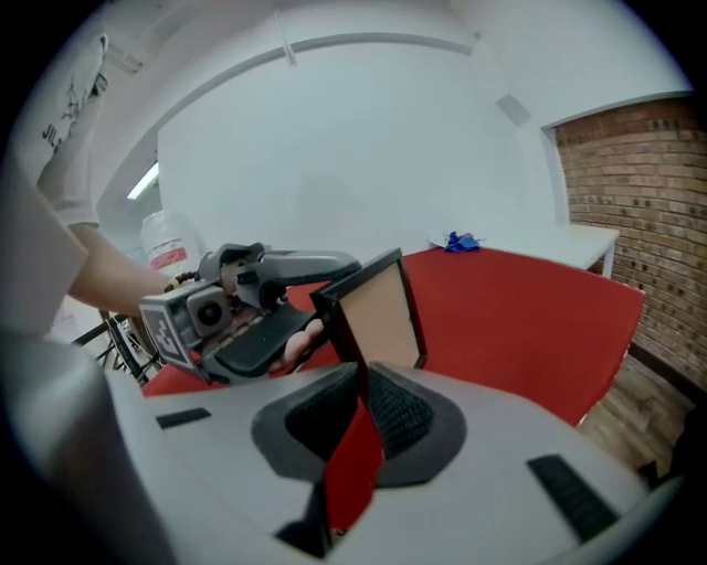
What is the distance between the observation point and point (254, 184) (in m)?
0.681

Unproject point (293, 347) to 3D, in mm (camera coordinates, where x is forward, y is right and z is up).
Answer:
(99, -41, -43)

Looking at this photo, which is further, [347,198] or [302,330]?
[347,198]

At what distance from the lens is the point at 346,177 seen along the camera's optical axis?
70.1 cm

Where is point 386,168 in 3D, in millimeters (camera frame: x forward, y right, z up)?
(697, 135, 531)

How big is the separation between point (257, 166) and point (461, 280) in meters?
0.983

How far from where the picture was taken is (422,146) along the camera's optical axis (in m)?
0.671

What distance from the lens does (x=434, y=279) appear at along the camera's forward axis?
44.3 cm

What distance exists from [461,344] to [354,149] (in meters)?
0.861

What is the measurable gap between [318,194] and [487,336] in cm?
79.5

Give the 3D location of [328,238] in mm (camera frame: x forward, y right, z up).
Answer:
(772, -137, 197)

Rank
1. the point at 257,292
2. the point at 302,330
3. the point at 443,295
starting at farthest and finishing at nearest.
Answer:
the point at 443,295 > the point at 257,292 > the point at 302,330

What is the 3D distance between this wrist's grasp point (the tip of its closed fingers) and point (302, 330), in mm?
38

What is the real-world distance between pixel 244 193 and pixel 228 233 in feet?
0.737

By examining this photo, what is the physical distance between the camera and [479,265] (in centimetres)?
44.6

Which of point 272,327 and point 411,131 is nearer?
point 272,327

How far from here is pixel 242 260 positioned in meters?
0.154

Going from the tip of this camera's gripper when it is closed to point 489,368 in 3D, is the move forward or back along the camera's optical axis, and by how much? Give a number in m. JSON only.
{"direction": "forward", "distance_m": 0.047}

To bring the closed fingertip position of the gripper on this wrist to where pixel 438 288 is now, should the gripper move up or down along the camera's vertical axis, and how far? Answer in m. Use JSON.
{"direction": "up", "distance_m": 0.033}

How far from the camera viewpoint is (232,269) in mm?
141

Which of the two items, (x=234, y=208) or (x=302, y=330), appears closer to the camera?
(x=302, y=330)

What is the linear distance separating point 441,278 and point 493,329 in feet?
0.810

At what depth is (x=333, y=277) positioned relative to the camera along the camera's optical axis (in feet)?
0.411

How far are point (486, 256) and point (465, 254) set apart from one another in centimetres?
9.0

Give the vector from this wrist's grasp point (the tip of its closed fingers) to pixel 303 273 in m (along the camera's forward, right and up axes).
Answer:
(0.023, -0.036, 0.059)

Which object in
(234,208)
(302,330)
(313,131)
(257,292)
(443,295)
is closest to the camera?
(302,330)

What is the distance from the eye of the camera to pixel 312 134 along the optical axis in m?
0.634
